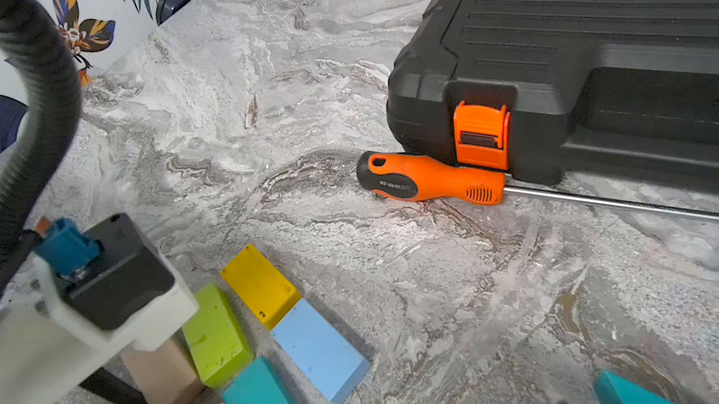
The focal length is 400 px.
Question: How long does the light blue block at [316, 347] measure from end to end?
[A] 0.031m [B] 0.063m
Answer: B

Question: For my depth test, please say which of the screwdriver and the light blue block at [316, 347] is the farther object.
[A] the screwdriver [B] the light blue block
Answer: A

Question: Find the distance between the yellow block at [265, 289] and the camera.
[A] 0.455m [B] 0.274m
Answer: B

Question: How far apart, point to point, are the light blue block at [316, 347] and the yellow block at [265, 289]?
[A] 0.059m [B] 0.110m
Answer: A

